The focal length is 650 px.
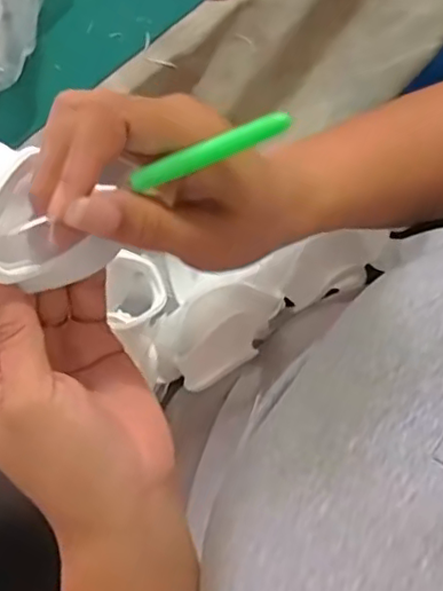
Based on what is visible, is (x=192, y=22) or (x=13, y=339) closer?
(x=13, y=339)

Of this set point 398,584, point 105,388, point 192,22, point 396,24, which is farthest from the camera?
point 396,24

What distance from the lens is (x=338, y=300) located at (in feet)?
1.425

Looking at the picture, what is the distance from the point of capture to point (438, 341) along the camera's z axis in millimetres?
269

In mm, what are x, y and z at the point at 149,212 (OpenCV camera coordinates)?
(-27, -31, 239)

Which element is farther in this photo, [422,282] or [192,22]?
[192,22]

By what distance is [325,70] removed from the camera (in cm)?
53.8

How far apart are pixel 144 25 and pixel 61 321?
9.55 inches

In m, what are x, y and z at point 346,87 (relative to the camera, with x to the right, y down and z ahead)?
(0.105, -0.177, 0.546)

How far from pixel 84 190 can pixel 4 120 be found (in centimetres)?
22.4

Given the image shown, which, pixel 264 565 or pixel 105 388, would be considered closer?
pixel 264 565

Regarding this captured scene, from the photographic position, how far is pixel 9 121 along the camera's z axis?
411 mm

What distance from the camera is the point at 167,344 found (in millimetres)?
425

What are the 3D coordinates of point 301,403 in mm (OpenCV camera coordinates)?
(34, 46, 299)

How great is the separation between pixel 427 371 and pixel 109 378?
0.130 meters

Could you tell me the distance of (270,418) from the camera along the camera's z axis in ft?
1.018

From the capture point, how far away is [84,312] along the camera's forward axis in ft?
0.955

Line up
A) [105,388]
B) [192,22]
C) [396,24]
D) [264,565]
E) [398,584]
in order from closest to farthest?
[398,584]
[264,565]
[105,388]
[192,22]
[396,24]

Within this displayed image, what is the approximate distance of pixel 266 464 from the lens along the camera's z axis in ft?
0.933

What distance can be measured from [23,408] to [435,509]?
14.5 cm

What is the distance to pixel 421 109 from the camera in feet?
1.204

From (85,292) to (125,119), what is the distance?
0.094 m

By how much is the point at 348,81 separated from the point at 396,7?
0.075m
